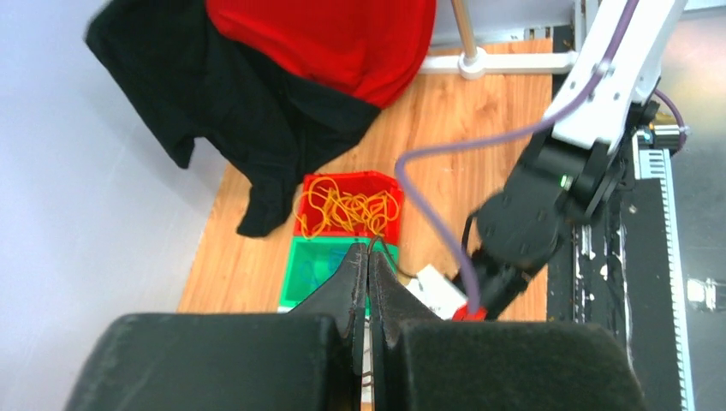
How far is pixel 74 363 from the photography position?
1.975 feet

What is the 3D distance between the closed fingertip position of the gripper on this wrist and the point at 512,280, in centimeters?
21.8

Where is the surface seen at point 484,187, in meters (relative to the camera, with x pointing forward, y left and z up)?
(0.649, -0.203, 0.037)

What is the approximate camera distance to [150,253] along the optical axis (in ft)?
2.350

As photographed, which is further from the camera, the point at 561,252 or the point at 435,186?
the point at 435,186

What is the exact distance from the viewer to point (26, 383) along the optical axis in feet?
1.787

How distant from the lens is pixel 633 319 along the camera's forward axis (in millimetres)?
504

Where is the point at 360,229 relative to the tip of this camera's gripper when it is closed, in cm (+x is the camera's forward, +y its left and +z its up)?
(52.2, 1.5, -1.7)

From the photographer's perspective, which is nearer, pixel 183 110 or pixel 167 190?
pixel 183 110

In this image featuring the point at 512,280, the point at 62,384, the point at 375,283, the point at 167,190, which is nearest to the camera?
the point at 375,283

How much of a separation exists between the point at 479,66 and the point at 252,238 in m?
0.575

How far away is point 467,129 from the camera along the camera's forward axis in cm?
70.3

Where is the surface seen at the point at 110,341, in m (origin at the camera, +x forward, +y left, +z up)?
(0.033, 0.023, -0.012)

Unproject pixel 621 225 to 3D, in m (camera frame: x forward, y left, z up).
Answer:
(0.551, -0.379, -0.025)

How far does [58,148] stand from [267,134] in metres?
0.324

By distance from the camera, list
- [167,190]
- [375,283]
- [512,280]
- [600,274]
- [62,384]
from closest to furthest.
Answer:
[375,283], [512,280], [600,274], [62,384], [167,190]

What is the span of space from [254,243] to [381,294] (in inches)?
28.41

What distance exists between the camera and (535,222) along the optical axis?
26.7cm

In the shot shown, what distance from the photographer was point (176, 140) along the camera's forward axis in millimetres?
610

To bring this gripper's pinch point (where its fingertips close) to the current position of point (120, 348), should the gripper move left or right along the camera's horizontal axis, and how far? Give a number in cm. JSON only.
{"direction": "left", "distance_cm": 2.1}

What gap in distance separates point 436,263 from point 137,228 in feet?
1.824

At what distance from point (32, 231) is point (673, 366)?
910mm

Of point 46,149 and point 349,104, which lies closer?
point 46,149

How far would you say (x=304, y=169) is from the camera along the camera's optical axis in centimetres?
77.6

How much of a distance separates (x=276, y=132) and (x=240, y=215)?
21.5 centimetres

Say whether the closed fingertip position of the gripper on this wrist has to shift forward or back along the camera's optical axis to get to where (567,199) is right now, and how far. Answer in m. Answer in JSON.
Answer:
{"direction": "forward", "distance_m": 0.172}

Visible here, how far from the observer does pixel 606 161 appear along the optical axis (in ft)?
1.003
